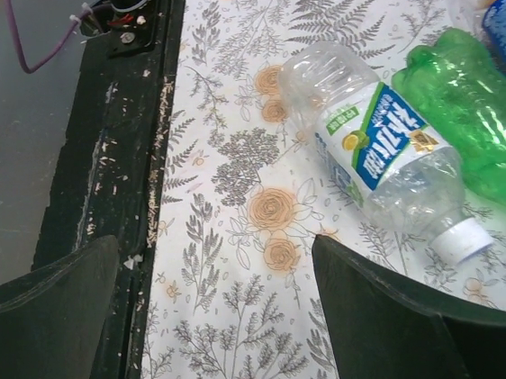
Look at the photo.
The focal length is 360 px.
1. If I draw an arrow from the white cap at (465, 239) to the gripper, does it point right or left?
Left
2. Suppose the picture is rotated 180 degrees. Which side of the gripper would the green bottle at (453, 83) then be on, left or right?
Left
